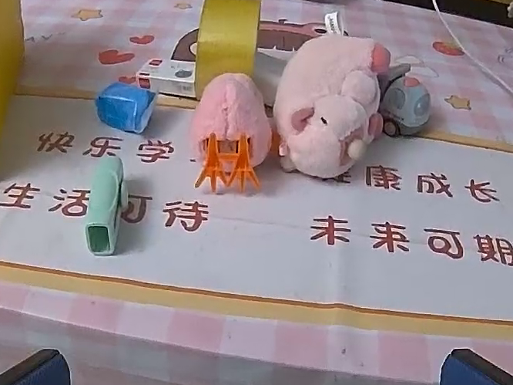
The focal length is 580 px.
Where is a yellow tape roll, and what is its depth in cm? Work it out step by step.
Location: (227, 33)
Edge pixels: (196, 44), (255, 49)
Apparent span = sqrt((255 - 196)^2 + (49 - 44)^2) = 59 px
Real span: about 4.3 cm
Depth = focal length * real span / apparent span = 580 * 4.3 / 59 = 42.3 cm
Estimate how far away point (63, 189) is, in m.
0.36
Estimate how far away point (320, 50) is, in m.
0.39
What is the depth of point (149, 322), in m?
0.28
